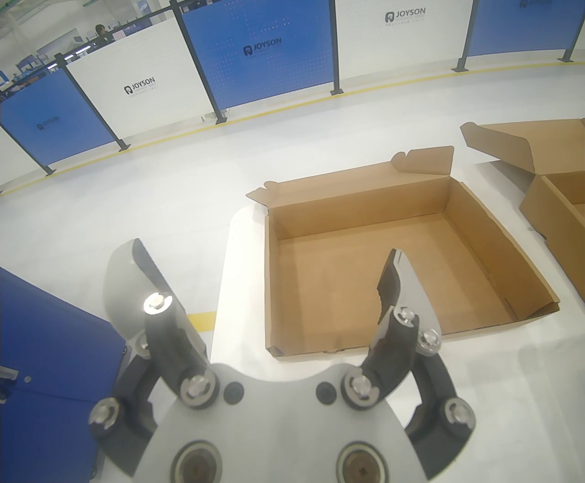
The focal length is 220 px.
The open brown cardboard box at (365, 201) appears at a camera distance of 0.37 m.
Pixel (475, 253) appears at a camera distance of 0.32 m.
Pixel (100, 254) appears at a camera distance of 1.73 m.
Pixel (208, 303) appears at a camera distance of 1.25 m.
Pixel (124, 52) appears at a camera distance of 2.34 m.
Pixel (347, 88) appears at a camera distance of 2.79 m.
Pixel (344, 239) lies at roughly 0.39 m from the camera.
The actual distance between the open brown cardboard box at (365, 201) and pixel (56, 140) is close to 4.73 m.
